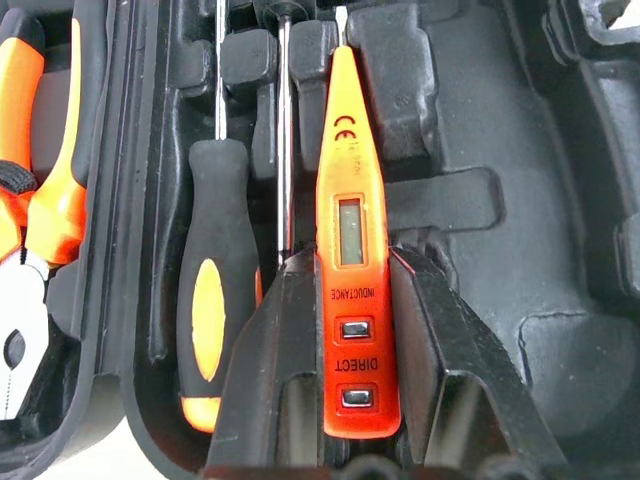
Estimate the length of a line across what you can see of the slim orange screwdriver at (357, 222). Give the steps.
Real size ≈ 1.6 cm
Endpoints: (317, 224), (386, 221)
Apparent size = √((386 - 317)² + (224 - 221)²) = 69 px
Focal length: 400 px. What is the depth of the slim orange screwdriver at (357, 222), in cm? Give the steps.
Depth = focal length × real size / apparent size = 400 × 1.6 / 69 = 9.3 cm
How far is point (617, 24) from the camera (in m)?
0.113
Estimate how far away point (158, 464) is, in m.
0.095
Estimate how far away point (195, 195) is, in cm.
11.5
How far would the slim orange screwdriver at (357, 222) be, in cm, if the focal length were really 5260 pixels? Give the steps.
Depth = focal length × real size / apparent size = 5260 × 1.6 / 69 = 122.0 cm
